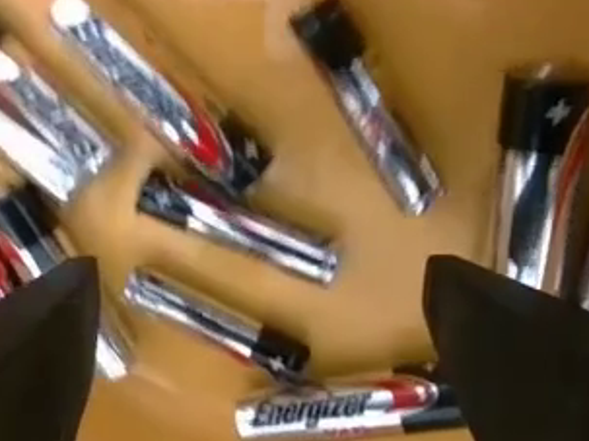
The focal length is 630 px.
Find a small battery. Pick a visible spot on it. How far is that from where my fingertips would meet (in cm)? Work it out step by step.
Where the fingertips would meet: pixel (266, 289), depth ≈ 11.0 cm
Small battery: pixel (265, 346), depth ≈ 14.1 cm
Ahead = object depth - fingertip depth = 14.1 - 11.0 = 3.1 cm
Right of the fingertips ≈ 0.3 cm
Down from the fingertips ≈ 1.8 cm
Straight-line distance = sqrt(ahead^2 + right^2 + down^2) = sqrt(3.1^2 + 0.3^2 + 1.8^2) = 3.6 cm
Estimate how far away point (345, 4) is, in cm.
12.0
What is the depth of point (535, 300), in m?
0.088
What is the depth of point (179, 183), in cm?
13.7
